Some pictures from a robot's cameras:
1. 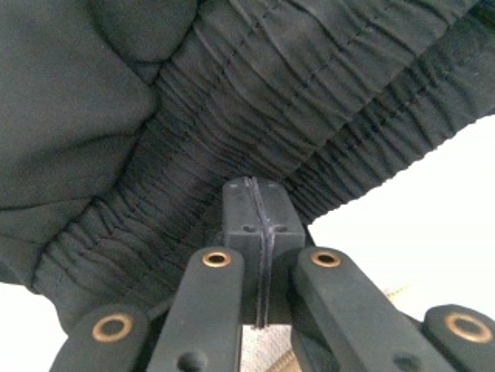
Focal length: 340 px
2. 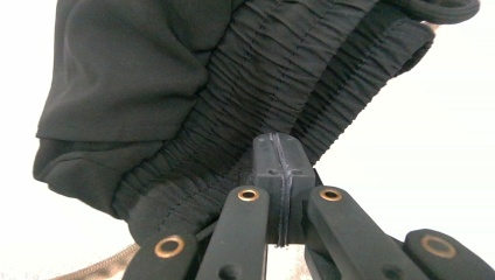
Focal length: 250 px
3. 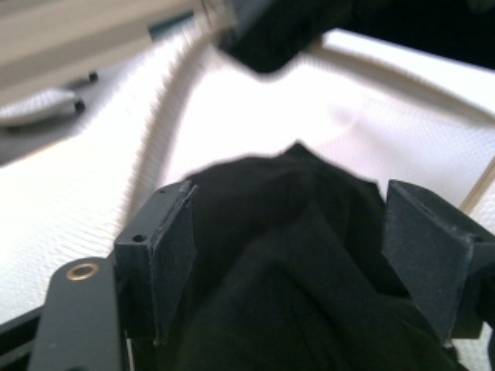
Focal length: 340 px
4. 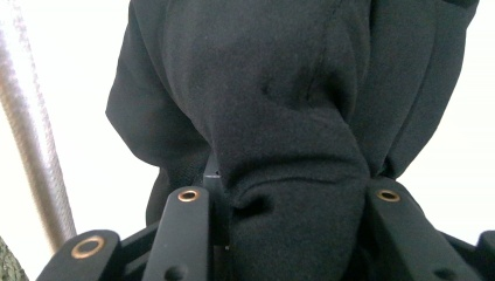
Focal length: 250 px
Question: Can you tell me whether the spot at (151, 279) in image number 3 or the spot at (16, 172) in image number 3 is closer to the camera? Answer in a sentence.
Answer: Comparing the spot at (151, 279) in image number 3 and the spot at (16, 172) in image number 3, the smaller distance from the camera belongs to the spot at (151, 279) in image number 3.

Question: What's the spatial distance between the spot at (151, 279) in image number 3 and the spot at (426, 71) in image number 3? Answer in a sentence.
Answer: Taking depth into account, the spot at (151, 279) in image number 3 and the spot at (426, 71) in image number 3 are 43.0 centimeters apart.

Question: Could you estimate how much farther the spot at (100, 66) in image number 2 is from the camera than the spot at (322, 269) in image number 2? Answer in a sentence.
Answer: Compared with the spot at (322, 269) in image number 2, the spot at (100, 66) in image number 2 is farther from the lens by 3.3 centimeters.

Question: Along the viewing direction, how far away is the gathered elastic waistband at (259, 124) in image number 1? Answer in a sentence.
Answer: Measured from the camera, the gathered elastic waistband at (259, 124) in image number 1 is 10.2 centimeters away.

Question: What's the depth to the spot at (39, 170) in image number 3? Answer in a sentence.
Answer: The distance between the camera and the spot at (39, 170) in image number 3 comes out to 35.4 centimeters.

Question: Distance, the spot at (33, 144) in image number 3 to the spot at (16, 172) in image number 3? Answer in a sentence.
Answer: The distance from the spot at (33, 144) in image number 3 to the spot at (16, 172) in image number 3 is 140.9 centimeters.

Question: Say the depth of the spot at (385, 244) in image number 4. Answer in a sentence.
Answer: Relative to the camera, the spot at (385, 244) in image number 4 sits at a depth of 6.1 centimeters.

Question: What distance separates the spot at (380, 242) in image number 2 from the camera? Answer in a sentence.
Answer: The photo places the spot at (380, 242) in image number 2 at a depth of 4.9 centimeters.

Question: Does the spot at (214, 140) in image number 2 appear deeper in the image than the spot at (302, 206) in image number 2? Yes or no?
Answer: yes

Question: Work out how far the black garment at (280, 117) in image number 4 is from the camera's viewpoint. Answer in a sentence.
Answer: In camera coordinates, the black garment at (280, 117) in image number 4 has a depth of 7.0 centimeters.

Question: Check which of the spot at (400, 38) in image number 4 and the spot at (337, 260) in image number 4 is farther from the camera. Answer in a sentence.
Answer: Given the spot at (400, 38) in image number 4 and the spot at (337, 260) in image number 4, the farther one from the lens is the spot at (400, 38) in image number 4.

